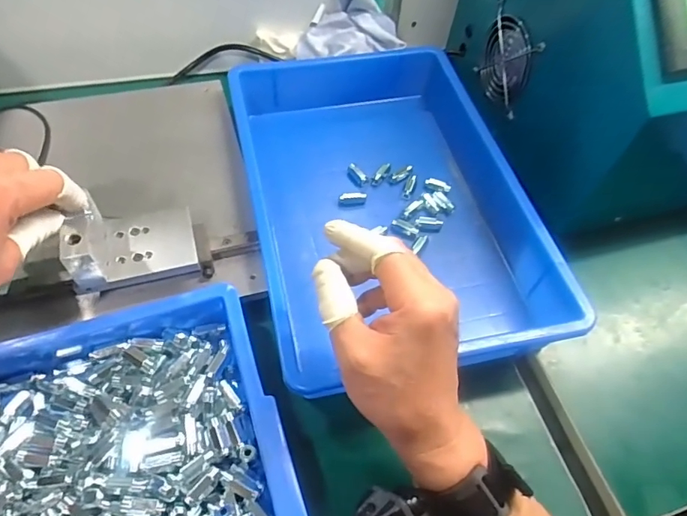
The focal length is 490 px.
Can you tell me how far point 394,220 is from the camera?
490 mm

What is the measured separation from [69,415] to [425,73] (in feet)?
1.606

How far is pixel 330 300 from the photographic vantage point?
0.957 ft

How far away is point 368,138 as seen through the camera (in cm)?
54.3

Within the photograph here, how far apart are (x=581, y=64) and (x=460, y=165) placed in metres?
0.146

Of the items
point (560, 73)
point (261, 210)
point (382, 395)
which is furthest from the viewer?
point (560, 73)

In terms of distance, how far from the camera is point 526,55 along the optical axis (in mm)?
476

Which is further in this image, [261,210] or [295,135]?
[295,135]

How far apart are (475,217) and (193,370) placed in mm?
306

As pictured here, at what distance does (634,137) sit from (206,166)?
1.233ft

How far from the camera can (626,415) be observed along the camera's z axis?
15.56 inches

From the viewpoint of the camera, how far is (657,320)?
1.484ft

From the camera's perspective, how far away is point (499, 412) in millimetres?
391

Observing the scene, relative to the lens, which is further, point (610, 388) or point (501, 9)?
point (501, 9)

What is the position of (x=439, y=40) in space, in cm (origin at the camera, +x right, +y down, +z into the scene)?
(12.1, -27.4, 61.2)

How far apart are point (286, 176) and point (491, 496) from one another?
0.353 m

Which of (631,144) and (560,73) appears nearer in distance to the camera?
(631,144)

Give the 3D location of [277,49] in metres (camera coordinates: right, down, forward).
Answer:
(-0.079, -0.249, 0.580)

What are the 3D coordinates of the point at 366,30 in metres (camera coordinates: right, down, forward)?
(0.027, -0.269, 0.575)

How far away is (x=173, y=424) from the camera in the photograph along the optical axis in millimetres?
351

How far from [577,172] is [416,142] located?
6.68 inches

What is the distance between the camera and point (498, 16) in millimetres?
494

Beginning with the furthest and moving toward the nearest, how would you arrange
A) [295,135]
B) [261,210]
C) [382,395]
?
[295,135], [261,210], [382,395]
